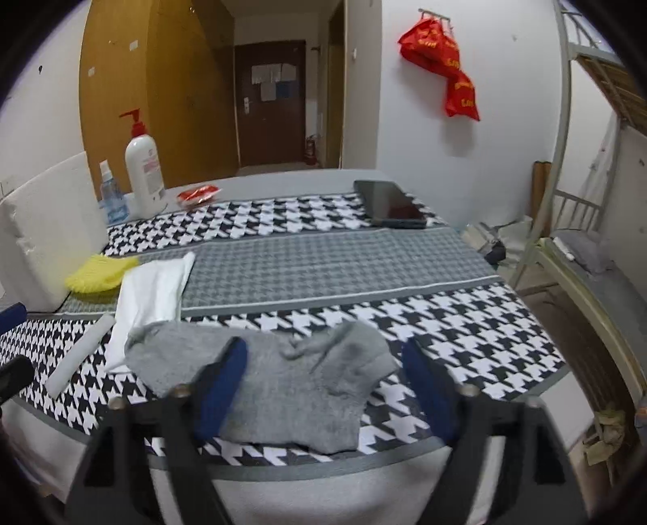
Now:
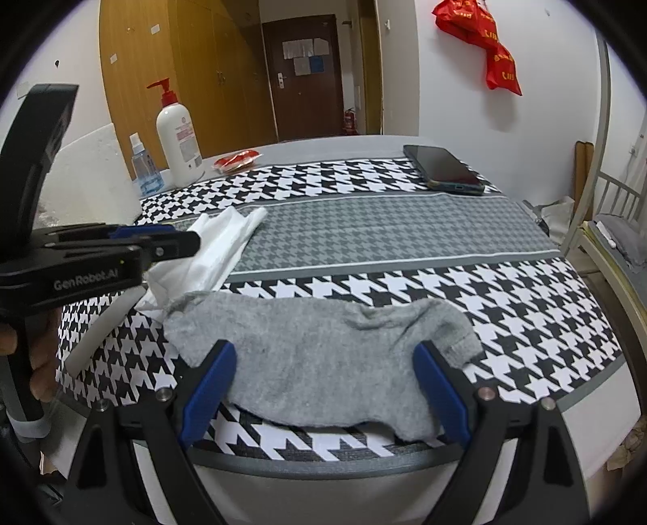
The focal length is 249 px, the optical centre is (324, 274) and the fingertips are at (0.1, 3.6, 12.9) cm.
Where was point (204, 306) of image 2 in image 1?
[160, 335]
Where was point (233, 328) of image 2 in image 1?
[184, 352]
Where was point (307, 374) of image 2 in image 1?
[246, 397]
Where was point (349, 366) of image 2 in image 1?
[277, 390]
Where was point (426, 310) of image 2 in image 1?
[342, 336]
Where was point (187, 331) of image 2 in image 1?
[145, 359]
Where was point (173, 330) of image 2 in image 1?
[133, 359]
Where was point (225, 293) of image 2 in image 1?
[176, 322]
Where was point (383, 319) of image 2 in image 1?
[303, 347]
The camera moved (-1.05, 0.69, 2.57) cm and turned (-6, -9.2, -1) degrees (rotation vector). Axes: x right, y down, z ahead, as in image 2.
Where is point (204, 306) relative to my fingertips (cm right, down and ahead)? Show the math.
Same point in image 1: (160, 335)
Lens distortion: too large to triangulate
Depth: about 13.8 cm
Right of the camera: about -7.3 cm
Down from the camera: about 1.9 cm
From the fingertips = (right, down, depth) - fingertips = (-7.3, 1.9, 13.8) - (0.1, 3.6, 12.9) = (-7.4, -1.7, 0.9) cm
Between the fingers? no
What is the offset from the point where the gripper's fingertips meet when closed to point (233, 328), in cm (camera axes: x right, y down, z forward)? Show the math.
Same point in image 1: (184, 352)
Lens distortion: too large to triangulate
Depth: about 12.9 cm
Right of the camera: about -5.0 cm
Down from the camera: about 3.0 cm
From the fingertips = (right, down, depth) - fingertips = (-5.0, 3.0, 12.9) - (0.1, 3.6, 12.9) = (-5.1, -0.6, 0.0) cm
Between the fingers? no
